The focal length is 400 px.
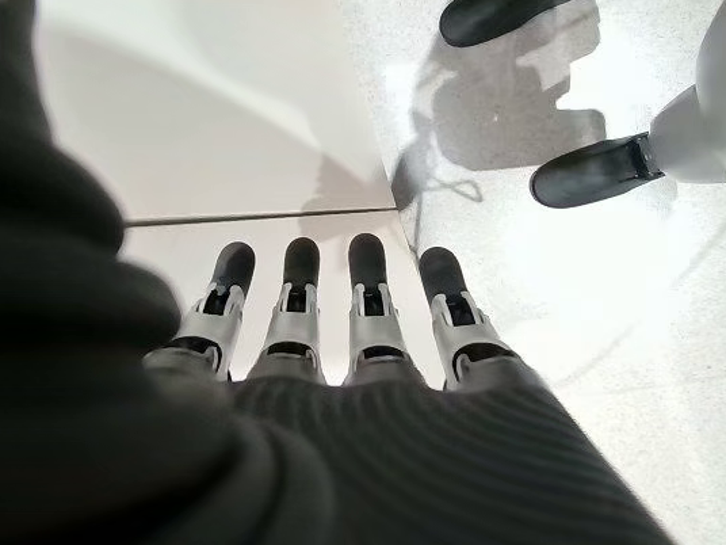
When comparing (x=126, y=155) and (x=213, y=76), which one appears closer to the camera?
(x=126, y=155)

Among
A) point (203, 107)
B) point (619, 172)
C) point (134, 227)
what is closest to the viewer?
point (134, 227)

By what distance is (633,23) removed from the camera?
482mm

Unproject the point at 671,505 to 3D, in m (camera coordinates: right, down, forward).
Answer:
(0.349, 0.265, 0.509)

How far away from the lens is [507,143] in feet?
1.708

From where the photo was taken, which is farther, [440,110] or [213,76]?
[440,110]

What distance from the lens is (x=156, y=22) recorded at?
17.1cm

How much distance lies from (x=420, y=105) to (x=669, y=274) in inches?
13.74

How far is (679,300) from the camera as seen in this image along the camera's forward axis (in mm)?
497

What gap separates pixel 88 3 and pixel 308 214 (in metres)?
0.160

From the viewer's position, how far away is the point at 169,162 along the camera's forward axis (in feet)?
0.521

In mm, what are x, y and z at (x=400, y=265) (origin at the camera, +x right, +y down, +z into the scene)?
(38, -8, 428)

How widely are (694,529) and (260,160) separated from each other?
62.6 centimetres

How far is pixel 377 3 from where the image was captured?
1.754ft

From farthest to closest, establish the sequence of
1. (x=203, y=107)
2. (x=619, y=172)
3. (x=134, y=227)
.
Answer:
(x=619, y=172) → (x=203, y=107) → (x=134, y=227)

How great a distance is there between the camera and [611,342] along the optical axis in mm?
514

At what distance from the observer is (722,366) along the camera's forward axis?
19.29 inches

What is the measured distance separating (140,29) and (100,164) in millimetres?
77

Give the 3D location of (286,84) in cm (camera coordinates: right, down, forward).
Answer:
(-5.6, -13.9, 28.6)

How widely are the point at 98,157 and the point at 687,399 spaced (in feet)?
2.005

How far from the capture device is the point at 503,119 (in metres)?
0.519

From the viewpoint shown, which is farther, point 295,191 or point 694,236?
point 694,236

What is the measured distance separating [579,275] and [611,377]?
123 millimetres
